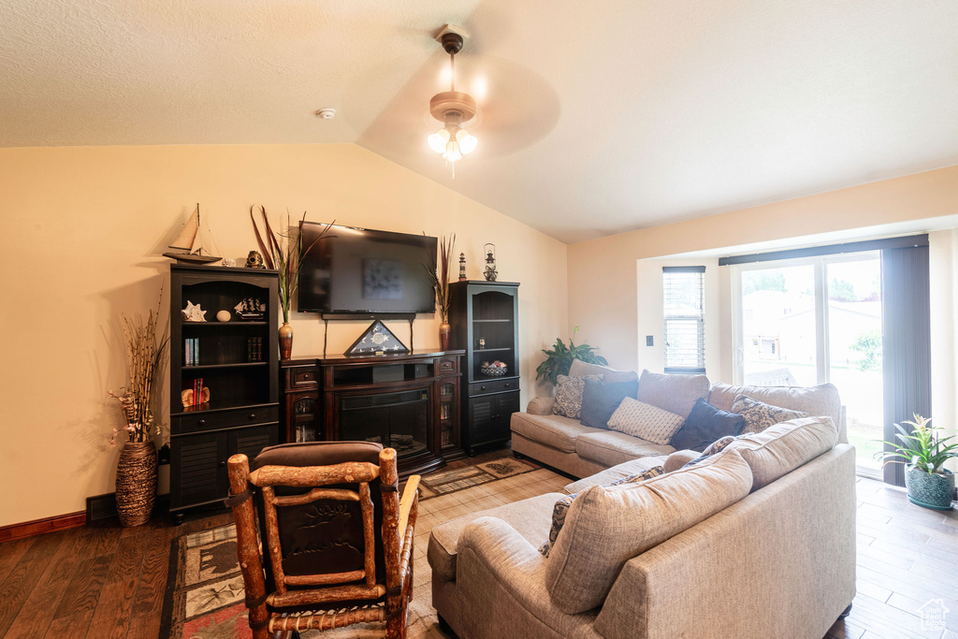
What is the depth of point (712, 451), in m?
1.778
